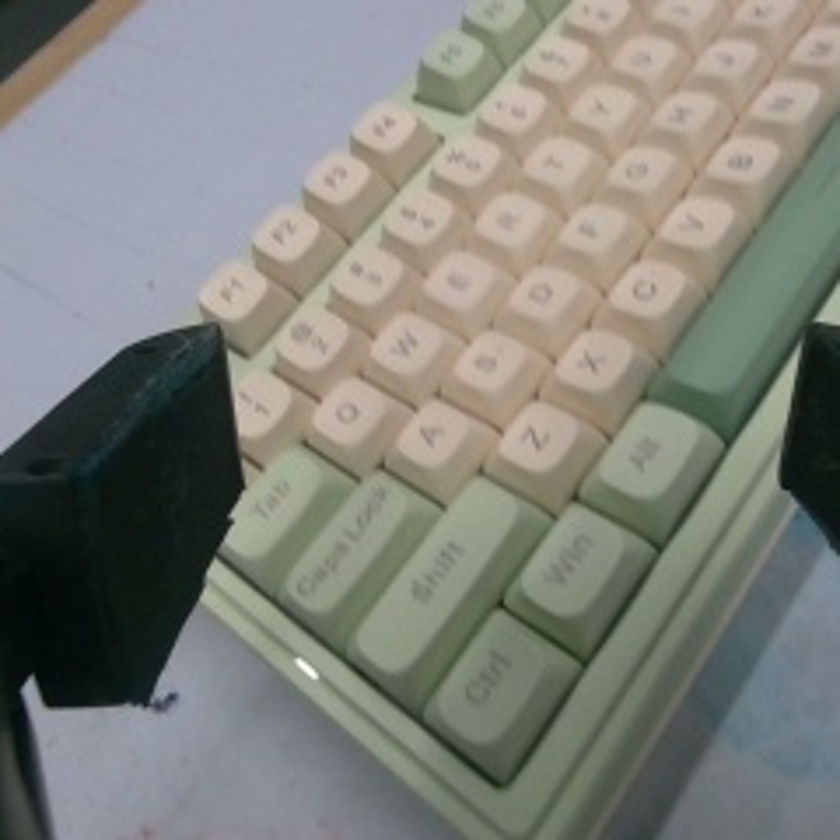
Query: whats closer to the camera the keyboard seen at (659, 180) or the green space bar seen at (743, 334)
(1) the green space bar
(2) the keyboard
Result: 1
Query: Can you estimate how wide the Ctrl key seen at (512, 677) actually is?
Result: 1.7cm
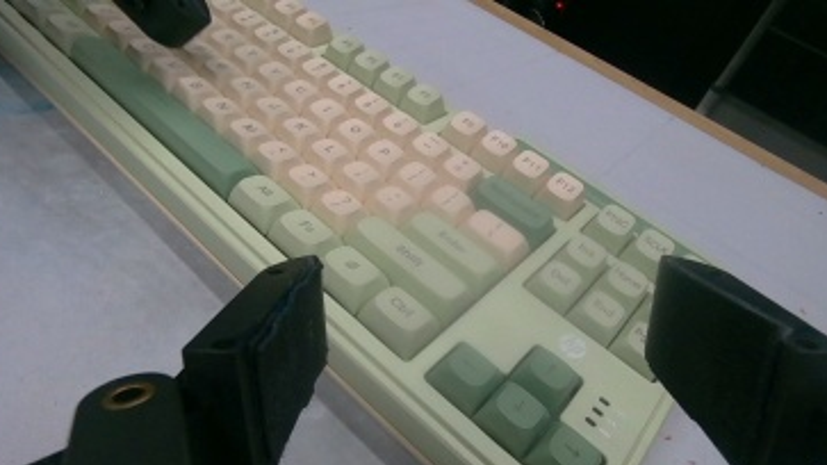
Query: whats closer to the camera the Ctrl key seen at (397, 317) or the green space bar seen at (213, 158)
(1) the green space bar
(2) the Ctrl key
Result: 2
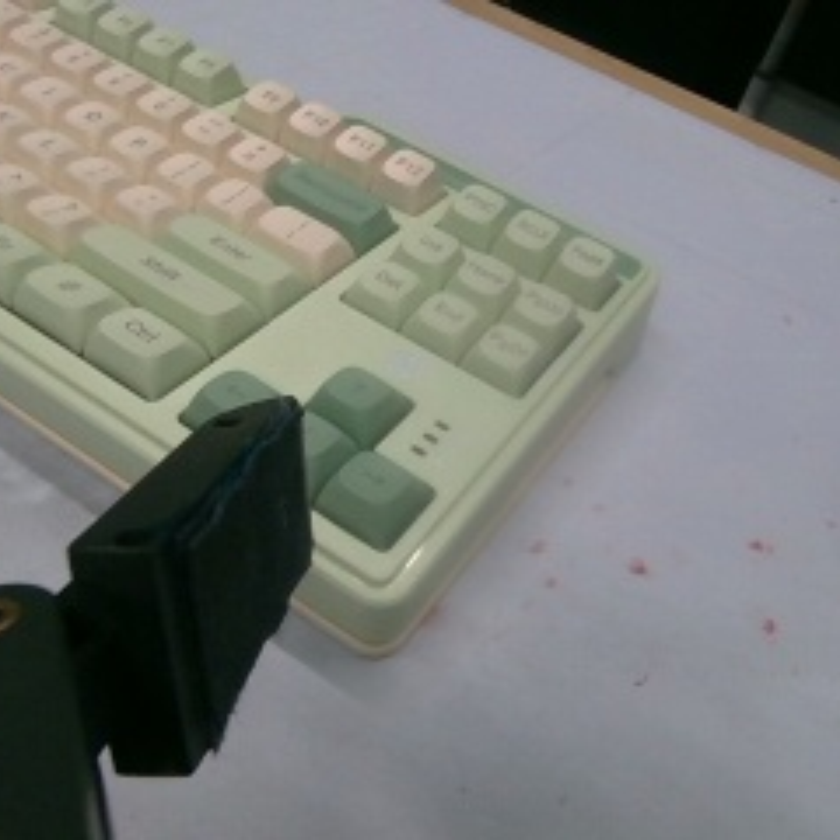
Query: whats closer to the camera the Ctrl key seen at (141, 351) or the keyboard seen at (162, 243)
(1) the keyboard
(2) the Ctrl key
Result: 2
